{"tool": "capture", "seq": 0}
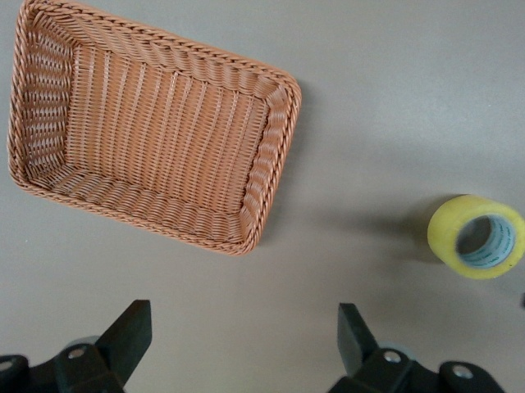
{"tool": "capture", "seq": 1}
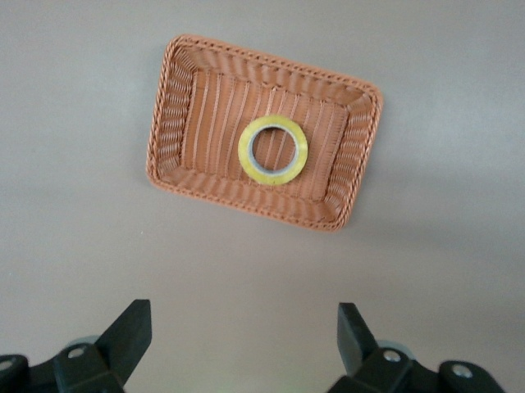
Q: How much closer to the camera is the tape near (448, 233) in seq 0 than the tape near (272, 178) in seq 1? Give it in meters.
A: 0.105m
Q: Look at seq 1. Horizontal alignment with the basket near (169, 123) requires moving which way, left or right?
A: left
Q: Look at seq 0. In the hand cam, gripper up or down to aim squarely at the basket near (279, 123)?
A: up
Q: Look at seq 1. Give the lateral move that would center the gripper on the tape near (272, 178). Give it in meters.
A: 0.023m to the right
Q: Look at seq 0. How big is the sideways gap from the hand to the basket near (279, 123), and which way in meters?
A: 0.028m to the right
